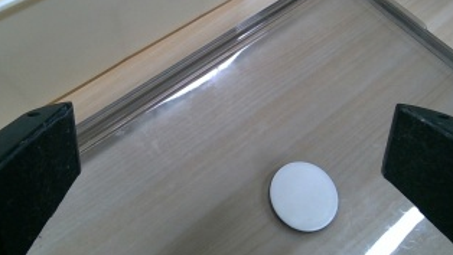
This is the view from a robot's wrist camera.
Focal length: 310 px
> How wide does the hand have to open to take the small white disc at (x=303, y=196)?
For the small white disc at (x=303, y=196), the width is 4 centimetres.
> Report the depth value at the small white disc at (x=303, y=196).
In camera coordinates, the small white disc at (x=303, y=196) has a depth of 16 centimetres.
